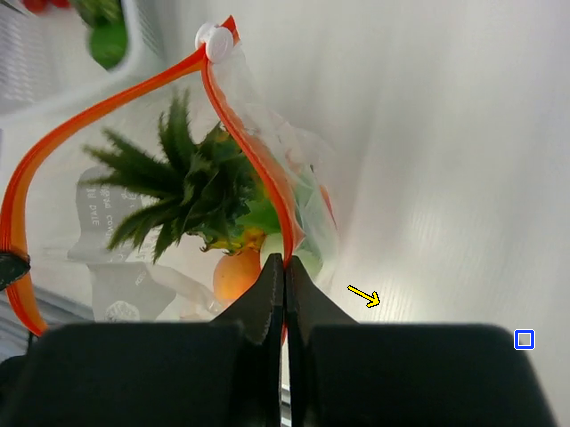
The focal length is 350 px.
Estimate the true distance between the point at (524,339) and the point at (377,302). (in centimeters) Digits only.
15.9
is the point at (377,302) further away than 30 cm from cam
Yes.
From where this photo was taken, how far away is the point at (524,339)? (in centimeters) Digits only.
37.5
